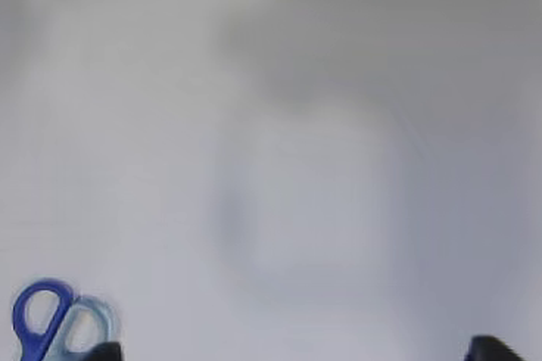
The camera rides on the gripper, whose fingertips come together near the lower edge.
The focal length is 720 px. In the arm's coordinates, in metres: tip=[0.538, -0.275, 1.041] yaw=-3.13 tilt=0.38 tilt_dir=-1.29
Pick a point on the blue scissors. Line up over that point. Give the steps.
Blue scissors: pixel (49, 357)
Going straight down, the gripper lands at: (330, 230)
Error right in the picture ~ -0.144 m
Error up in the picture ~ -0.065 m
Picture right, in the arm's axes = (cos(yaw), sin(yaw)) = (cos(-3.13), sin(-3.13)) = (-1.000, -0.012)
Picture up, in the arm's axes = (-sin(yaw), cos(yaw)) = (0.012, -1.000)
Move = error right * picture right + error up * picture up = -0.144 * (-1.000, -0.012) + (-0.065) * (0.012, -1.000) = (0.143, 0.067) m
Goal = tip + move = (0.538, -0.275) + (0.143, 0.067) = (0.681, -0.208) m
Length of the move = sqrt(0.143**2 + 0.067**2) = 0.158 m
Lined up to begin with (within 0.02 m)? 0.158 >= 0.02, so no
